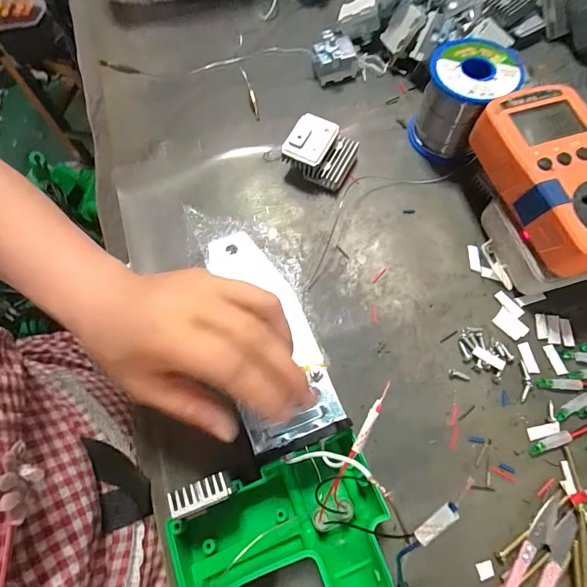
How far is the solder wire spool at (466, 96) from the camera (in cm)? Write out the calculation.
Opposite edges: (509, 48), (417, 151)
Physical size ≈ 11.1 cm
Size in the image = √((509 − 417)² + (151 − 48)²) = 138 px
Focal length ≈ 370 px
Depth = focal length × physical size / size in the image = 370 × 11.1 / 138 = 29.8 cm
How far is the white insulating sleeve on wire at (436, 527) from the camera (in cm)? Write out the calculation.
Opposite edges: (416, 539), (457, 506)
Physical size ≈ 2.2 cm
Size in the image = √((457 − 416)² + (539 − 506)²) = 53 px
Depth = focal length × physical size / size in the image = 370 × 2.2 / 53 = 15.4 cm
